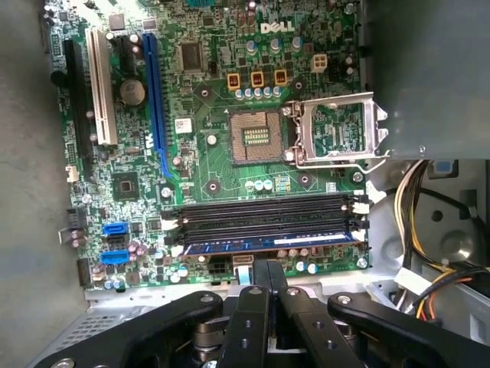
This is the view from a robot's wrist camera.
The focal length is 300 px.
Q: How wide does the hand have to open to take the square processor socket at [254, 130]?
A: Approximately 0.04 meters.
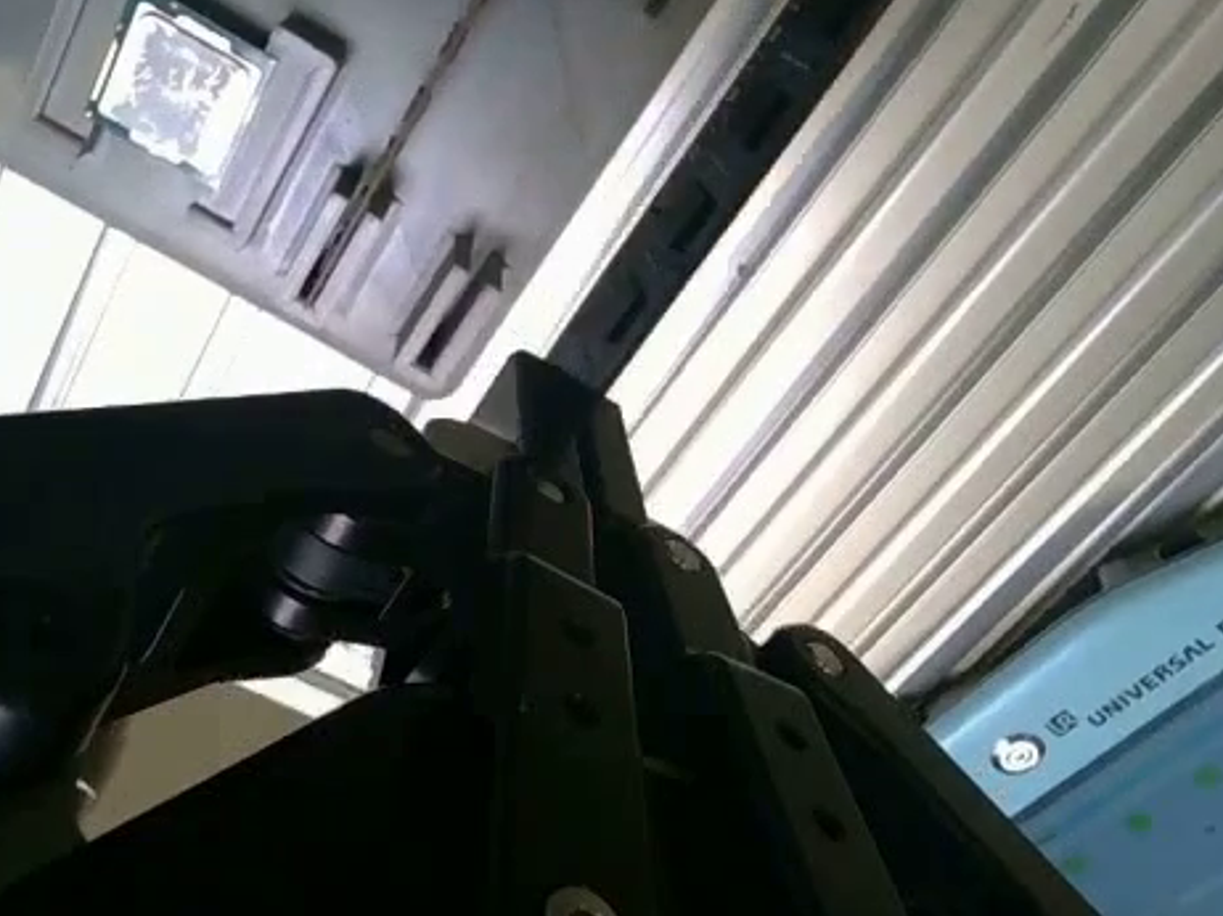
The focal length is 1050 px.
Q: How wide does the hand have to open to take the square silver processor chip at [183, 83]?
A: Approximately 0.04 meters.
